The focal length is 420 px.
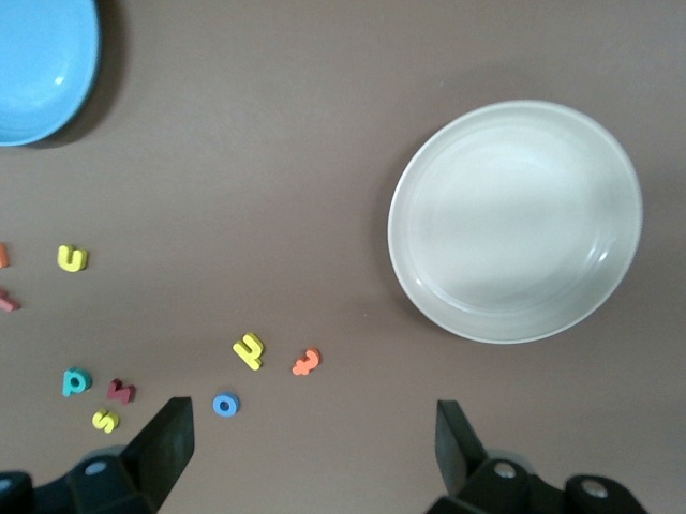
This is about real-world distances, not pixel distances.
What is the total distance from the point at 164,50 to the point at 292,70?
0.113 meters

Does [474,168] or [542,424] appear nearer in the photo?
[474,168]

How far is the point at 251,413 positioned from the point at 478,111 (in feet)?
1.181

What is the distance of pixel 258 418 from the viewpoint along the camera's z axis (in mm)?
433

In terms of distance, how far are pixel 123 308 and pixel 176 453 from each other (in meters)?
0.331

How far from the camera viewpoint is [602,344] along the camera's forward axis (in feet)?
1.236

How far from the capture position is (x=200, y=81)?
0.357 m

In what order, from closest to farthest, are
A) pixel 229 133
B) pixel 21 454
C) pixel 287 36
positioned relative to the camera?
pixel 287 36 < pixel 229 133 < pixel 21 454

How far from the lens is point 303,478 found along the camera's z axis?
0.446 meters

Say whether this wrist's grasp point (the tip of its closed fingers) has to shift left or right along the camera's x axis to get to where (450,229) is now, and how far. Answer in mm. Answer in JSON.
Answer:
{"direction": "right", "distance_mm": 102}

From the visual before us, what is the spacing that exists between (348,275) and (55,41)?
329 millimetres

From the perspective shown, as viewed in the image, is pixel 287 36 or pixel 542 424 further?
pixel 542 424

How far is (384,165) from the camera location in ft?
1.174

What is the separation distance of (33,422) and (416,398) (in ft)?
1.399

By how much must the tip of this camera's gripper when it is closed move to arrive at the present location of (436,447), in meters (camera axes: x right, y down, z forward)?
(0.043, 0.007, -0.017)

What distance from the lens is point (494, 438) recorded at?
1.348 feet

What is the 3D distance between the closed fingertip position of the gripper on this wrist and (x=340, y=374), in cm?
25.4

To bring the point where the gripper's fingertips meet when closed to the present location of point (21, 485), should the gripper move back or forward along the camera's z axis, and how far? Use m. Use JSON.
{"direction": "back", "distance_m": 0.064}

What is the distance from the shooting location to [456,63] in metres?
0.333

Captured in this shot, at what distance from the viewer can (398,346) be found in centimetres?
39.8

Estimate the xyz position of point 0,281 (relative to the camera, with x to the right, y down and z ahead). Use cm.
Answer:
(-35.7, 2.3, 42.4)

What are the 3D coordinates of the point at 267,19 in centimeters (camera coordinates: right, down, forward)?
(-6.5, -19.7, 33.9)

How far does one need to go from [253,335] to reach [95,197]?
0.656 ft

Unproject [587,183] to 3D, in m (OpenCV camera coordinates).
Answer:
(0.198, -0.061, 0.336)

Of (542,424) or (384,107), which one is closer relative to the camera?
(384,107)

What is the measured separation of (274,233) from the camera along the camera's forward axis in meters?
0.383

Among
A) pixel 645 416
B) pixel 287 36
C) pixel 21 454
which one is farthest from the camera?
pixel 21 454
